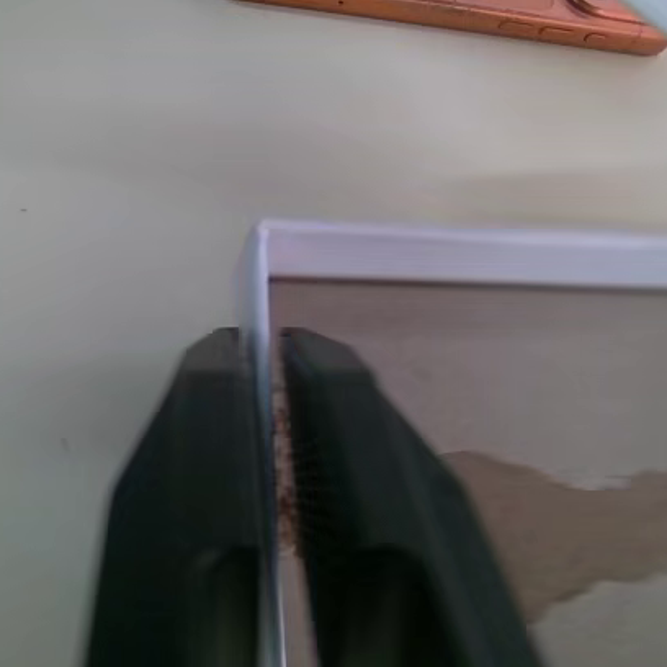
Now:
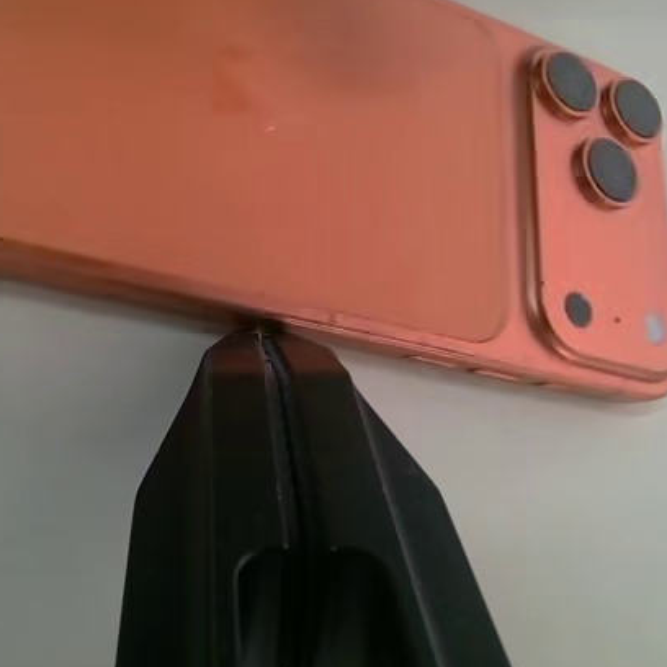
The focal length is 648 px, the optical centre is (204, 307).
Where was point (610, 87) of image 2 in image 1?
out of view
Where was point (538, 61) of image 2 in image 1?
out of view
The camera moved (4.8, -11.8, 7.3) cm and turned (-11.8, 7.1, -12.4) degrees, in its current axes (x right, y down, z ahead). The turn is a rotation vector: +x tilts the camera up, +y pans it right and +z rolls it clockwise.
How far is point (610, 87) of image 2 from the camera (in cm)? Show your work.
In image 1: out of view, so can't triangulate
Depth ≈ 13.7 cm
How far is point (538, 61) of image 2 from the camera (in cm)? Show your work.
In image 1: out of view, so can't triangulate
Depth ≈ 13.2 cm
